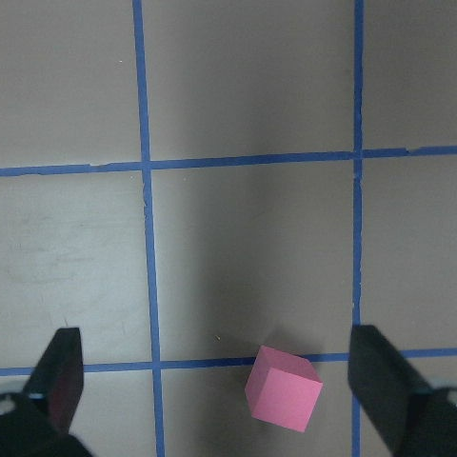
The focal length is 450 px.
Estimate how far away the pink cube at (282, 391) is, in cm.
49.4
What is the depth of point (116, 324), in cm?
52.5
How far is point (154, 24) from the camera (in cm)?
48.3
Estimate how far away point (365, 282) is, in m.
0.518
